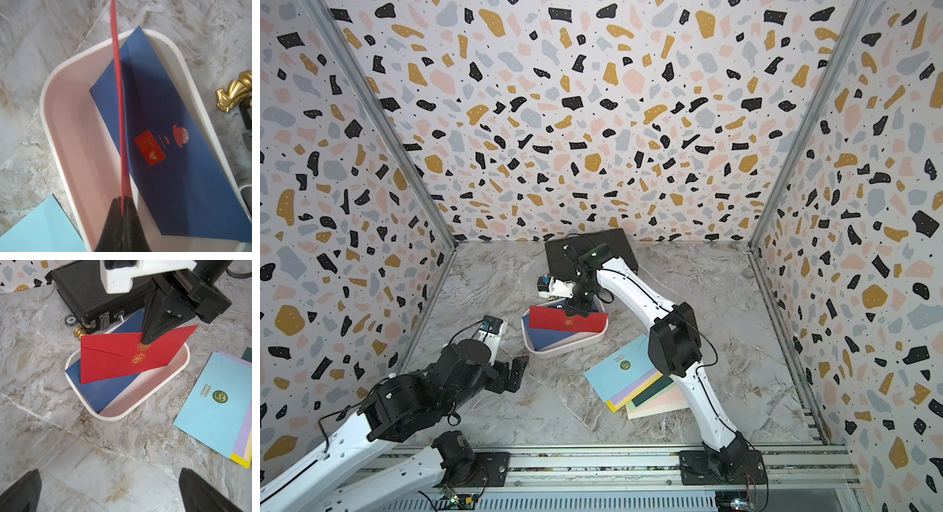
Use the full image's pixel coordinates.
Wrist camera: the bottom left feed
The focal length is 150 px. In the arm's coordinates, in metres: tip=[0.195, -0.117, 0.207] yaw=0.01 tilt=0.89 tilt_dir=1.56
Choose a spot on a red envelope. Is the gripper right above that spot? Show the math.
Red envelope: pixel (118, 361)
Spot straight below the gripper: (107, 468)
Error right in the picture ≈ 0.018 m
Error up in the picture ≈ 0.162 m
Picture right, in the arm's axes = (cos(yaw), sin(yaw)) = (cos(0.01), sin(0.01)) = (1.000, 0.010)
Picture up, in the arm's axes = (-sin(yaw), cos(yaw)) = (-0.010, 1.000)
Move = error right × picture right + error up × picture up = 0.018 × (1.000, 0.010) + 0.162 × (-0.010, 1.000) = (0.016, 0.162) m
Target = tip + move = (0.195, -0.117) + (0.016, 0.162) = (0.211, 0.045) m
Distance to move = √(0.016² + 0.162²) = 0.163 m
Lined up (within 0.02 m)? 0.163 ≥ 0.02, so no
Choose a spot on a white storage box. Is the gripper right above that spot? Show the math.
White storage box: pixel (130, 395)
Spot straight below the gripper: (107, 468)
Error right in the picture ≈ 0.051 m
Error up in the picture ≈ 0.140 m
Picture right, in the arm's axes = (cos(yaw), sin(yaw)) = (cos(0.01), sin(0.01)) = (1.000, 0.010)
Picture up, in the arm's axes = (-sin(yaw), cos(yaw)) = (-0.010, 1.000)
Move = error right × picture right + error up × picture up = 0.051 × (1.000, 0.010) + 0.140 × (-0.010, 1.000) = (0.050, 0.141) m
Target = tip + move = (0.195, -0.117) + (0.050, 0.141) = (0.245, 0.024) m
Distance to move = √(0.050² + 0.141²) = 0.150 m
Lined up (within 0.02 m)? 0.150 ≥ 0.02, so no
